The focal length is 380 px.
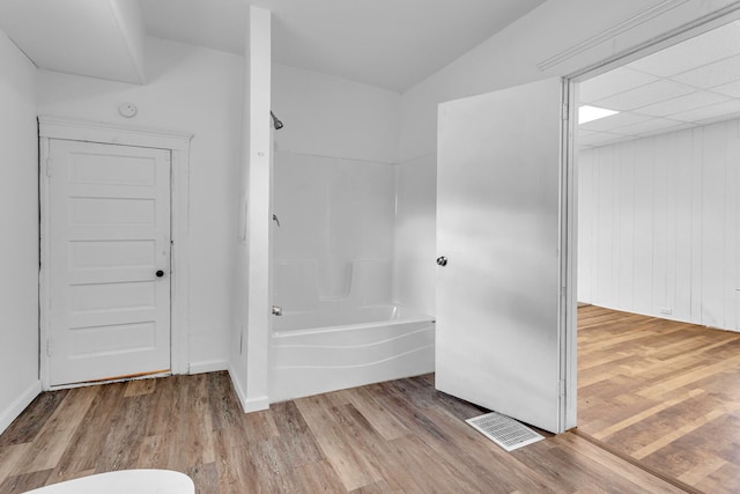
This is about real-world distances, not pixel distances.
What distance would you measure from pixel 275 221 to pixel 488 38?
7.53ft

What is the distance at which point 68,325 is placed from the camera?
2822 millimetres

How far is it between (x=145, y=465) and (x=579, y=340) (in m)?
4.13

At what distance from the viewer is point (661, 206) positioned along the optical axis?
516 cm

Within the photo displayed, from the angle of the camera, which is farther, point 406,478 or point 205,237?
point 205,237

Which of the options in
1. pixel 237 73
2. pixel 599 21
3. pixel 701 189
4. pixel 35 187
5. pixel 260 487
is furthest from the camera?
pixel 701 189

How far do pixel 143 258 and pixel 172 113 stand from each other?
1187 mm

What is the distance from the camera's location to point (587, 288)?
6188 mm

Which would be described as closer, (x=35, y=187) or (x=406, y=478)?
(x=406, y=478)

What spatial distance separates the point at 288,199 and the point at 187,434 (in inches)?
83.7

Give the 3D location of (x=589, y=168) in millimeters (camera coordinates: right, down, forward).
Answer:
(3527, -1266, 6086)

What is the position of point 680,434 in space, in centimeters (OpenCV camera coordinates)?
(183, 111, 223)

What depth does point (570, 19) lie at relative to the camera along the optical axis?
2236 mm

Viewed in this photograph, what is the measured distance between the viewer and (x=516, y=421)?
238 cm

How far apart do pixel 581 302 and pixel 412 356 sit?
4498mm

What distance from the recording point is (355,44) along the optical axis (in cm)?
306

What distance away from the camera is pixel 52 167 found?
2.74 metres

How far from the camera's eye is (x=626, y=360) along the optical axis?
3.51m

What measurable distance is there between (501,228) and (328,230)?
6.11 ft

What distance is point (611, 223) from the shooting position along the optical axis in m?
5.80

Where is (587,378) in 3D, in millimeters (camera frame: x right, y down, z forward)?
(1778, 1075, 3084)

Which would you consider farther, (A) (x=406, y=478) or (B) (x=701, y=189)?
(B) (x=701, y=189)

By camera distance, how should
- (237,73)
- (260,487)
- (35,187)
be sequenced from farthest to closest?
(237,73)
(35,187)
(260,487)
